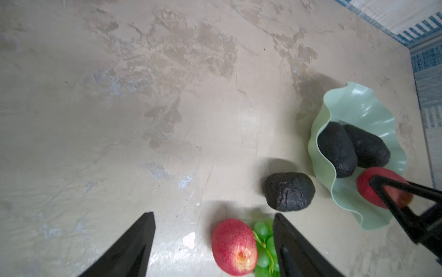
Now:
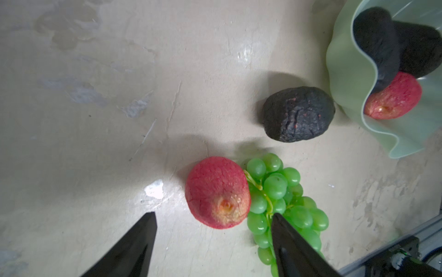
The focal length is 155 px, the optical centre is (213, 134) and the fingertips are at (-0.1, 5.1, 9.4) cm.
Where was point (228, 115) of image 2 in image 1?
[241, 187]
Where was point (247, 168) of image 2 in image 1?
[254, 229]
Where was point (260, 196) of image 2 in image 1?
[264, 252]
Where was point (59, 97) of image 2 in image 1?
[145, 174]
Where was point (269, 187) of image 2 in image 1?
[271, 246]
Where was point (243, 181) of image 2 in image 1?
[252, 239]
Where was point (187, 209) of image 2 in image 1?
[210, 259]
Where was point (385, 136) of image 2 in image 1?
[352, 213]
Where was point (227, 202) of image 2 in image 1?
[242, 253]
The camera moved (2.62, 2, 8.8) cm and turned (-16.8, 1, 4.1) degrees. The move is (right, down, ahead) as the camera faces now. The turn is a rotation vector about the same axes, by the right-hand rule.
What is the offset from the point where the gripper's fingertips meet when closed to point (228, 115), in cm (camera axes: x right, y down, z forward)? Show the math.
Same point in image 1: (241, 187)
Lens distortion: small, but non-square pixels can throw off triangulation
Depth ≈ 16.5 cm
Right of the camera ≈ 1.7 cm
Down from the camera ≈ -1.8 cm
Offset = (right, down, depth) − fingertips = (1.7, -1.8, 16.5) − (-0.1, 5.1, 9.4) = (1.8, -6.9, 7.1) cm
If I closed now, would that point be between the fingertips? no
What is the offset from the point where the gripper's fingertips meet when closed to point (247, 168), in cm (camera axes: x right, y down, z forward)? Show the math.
Same point in image 1: (254, 229)
Lens distortion: small
Without the rotation = (254, 229) rotated by (16.8, -1, -4.1) degrees = (251, 172)
Disparity in x = 251 − 247 = 4 px, too small to triangulate
Depth ≈ 15.6 cm
Right of the camera ≈ 3.5 cm
Down from the camera ≈ 3.2 cm
Offset = (right, down, depth) − fingertips = (3.5, 3.2, 15.6) − (-0.1, 5.1, 9.4) = (3.6, -1.9, 6.2) cm
If I closed now, would that point be between the fingertips? no
